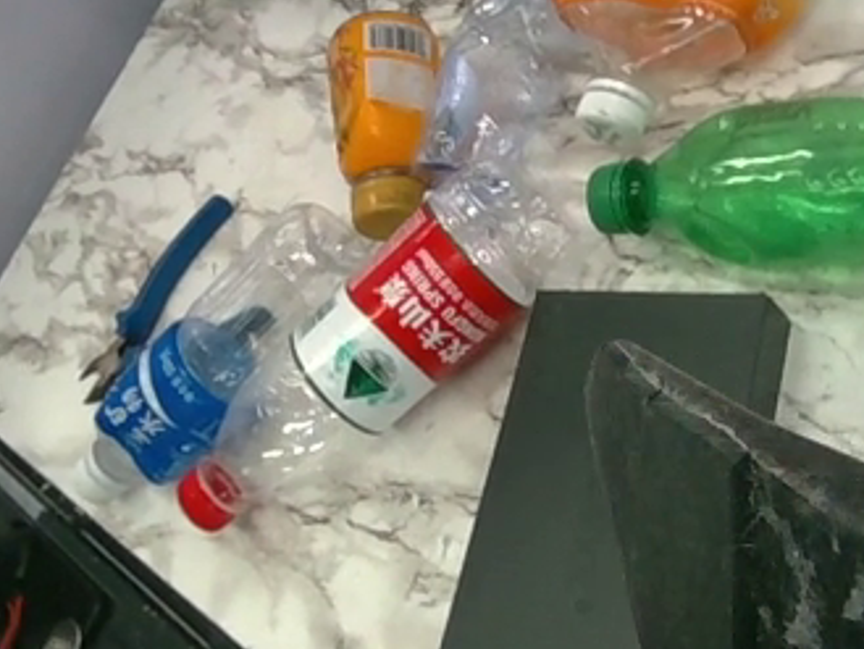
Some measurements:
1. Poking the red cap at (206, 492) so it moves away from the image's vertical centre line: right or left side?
Right.
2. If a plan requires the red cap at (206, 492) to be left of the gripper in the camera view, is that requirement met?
Yes.
